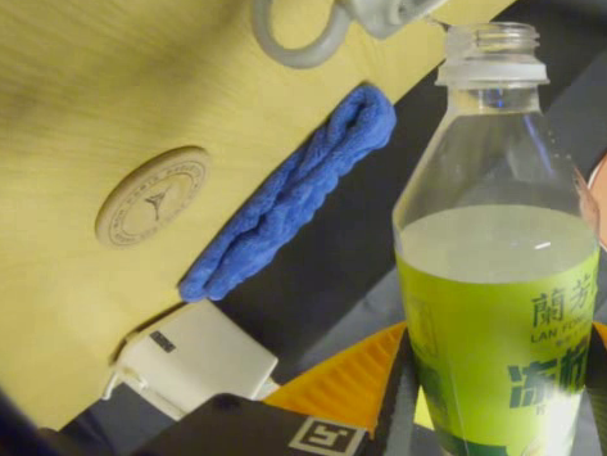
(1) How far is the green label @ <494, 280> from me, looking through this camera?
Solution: I'd estimate 0.091 meters.
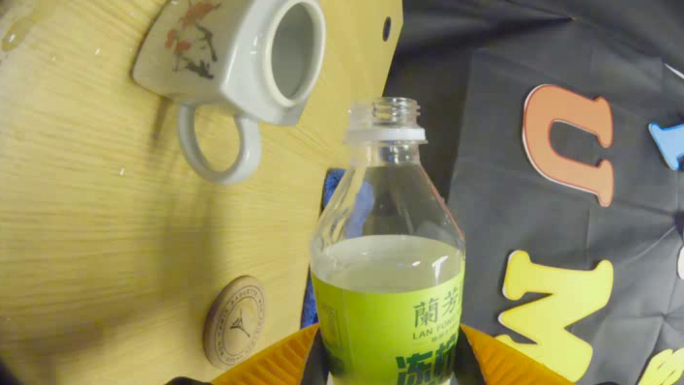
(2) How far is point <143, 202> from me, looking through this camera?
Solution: I'd estimate 0.169 meters.
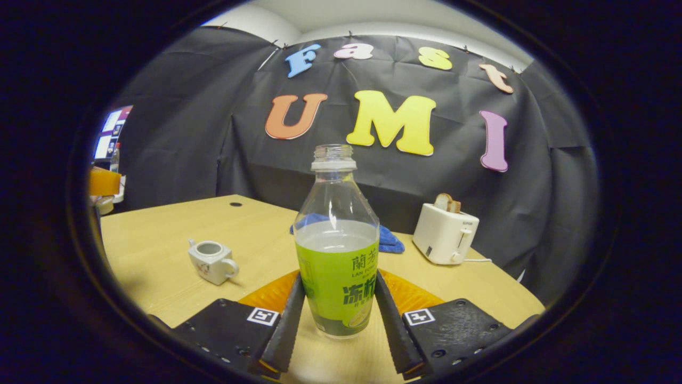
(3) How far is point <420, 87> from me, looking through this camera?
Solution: I'd estimate 0.590 meters.
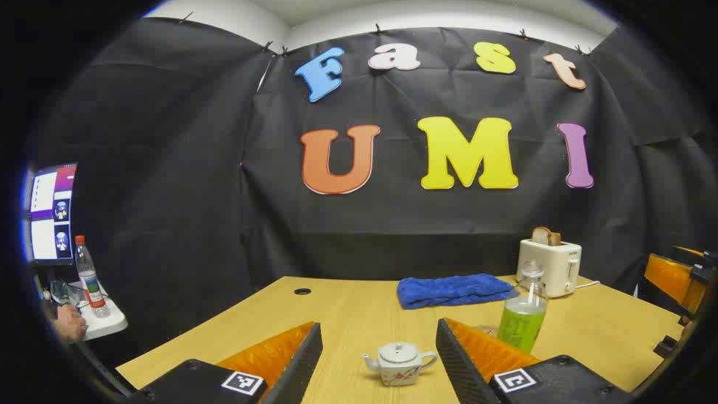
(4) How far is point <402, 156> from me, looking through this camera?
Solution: I'd estimate 0.747 meters.
